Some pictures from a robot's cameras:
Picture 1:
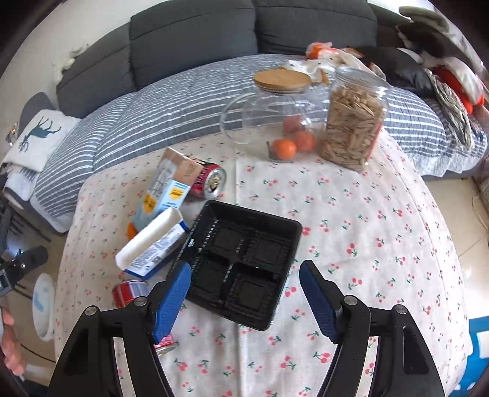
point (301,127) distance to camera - 23.9 cm
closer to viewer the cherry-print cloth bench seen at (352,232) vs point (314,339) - Point (314,339)
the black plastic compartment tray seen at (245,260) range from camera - 20.1 cm
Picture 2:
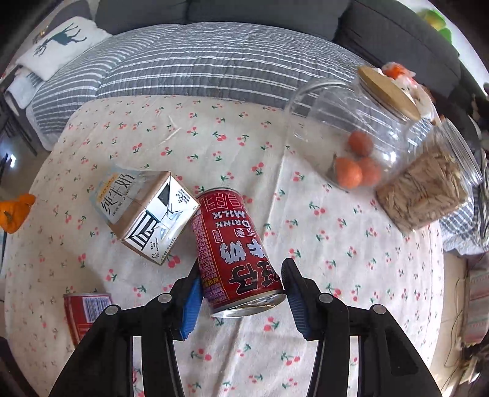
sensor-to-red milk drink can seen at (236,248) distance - 10.0 cm
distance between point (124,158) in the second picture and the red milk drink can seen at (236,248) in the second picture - 19.2 cm
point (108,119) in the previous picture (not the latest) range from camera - 49.1 cm
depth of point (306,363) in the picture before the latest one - 14.0 cm
